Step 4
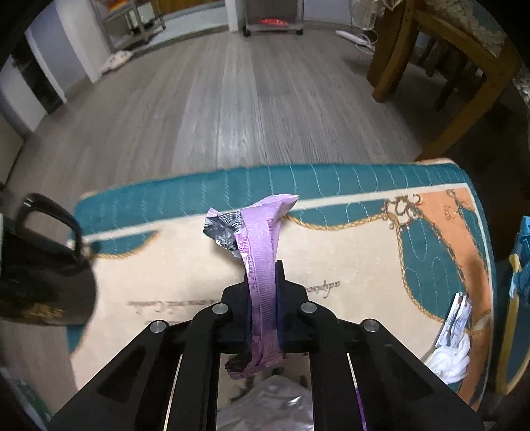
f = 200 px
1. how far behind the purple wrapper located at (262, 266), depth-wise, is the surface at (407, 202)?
Depth difference is 65 millimeters.
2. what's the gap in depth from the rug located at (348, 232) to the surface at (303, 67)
The surface at (303, 67) sits 477 millimeters further back.
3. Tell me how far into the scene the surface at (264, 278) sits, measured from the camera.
96 millimeters or so.
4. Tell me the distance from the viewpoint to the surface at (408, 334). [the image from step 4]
123 millimeters from the camera.
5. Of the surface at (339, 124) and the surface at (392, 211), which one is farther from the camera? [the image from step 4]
the surface at (339, 124)
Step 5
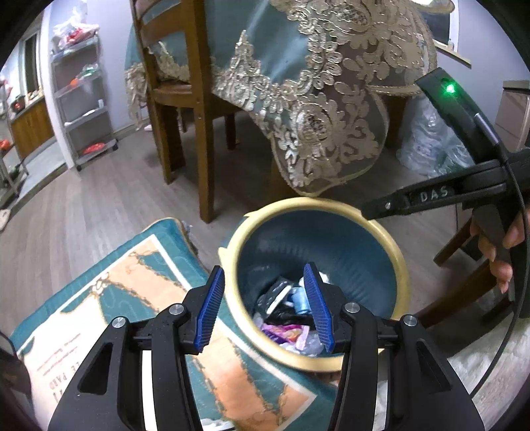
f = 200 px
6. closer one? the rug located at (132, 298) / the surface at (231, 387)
The closer one is the surface at (231, 387).
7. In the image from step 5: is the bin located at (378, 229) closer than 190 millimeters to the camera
Nope
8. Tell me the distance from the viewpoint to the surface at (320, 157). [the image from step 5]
The depth is 272 millimeters.
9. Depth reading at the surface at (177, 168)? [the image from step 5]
Roughly 841 millimeters.
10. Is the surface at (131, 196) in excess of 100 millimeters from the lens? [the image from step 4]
Yep
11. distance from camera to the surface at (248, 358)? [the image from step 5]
191 millimeters from the camera.
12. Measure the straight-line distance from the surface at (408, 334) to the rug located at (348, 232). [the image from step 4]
Looks like 110 millimeters.
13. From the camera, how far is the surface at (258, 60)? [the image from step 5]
Looks like 242 millimeters.
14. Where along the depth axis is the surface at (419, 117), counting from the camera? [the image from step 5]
811 millimeters.
